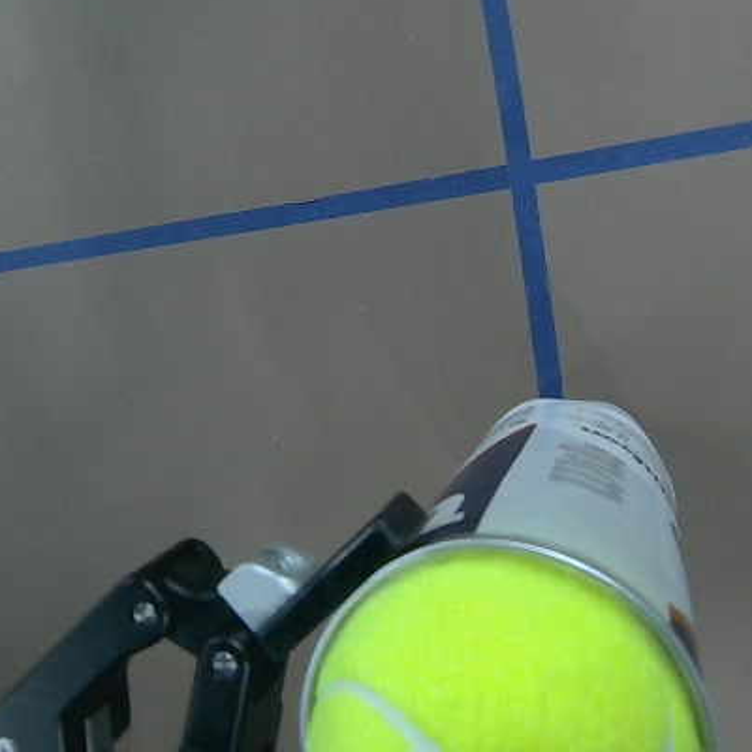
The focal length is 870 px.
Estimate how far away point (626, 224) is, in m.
0.344
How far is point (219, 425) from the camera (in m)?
0.404
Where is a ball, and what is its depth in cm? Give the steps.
Pixel: (559, 653)
Edges: (322, 649), (664, 649)
Size in pixels = 664 − 322 = 342 px
True size ≈ 6.1 cm
Depth = focal length × true size ÷ size in pixels = 870 × 6.1 ÷ 342 = 15.5 cm
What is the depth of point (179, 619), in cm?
22.6
